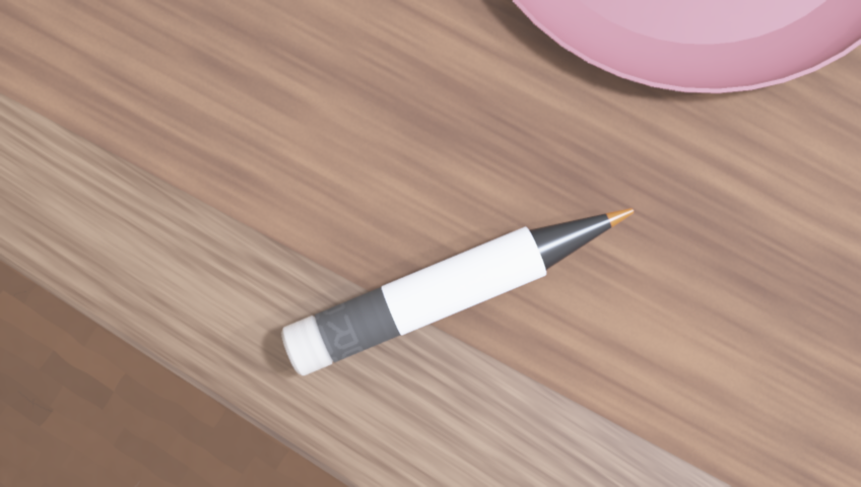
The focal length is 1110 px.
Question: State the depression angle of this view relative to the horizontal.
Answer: 87°

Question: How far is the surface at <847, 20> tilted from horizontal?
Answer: 21°

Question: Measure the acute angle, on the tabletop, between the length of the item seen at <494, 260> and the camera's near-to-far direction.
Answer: 70°

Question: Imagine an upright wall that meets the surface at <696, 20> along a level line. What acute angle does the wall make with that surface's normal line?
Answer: 0°

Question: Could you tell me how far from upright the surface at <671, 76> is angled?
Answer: 61°

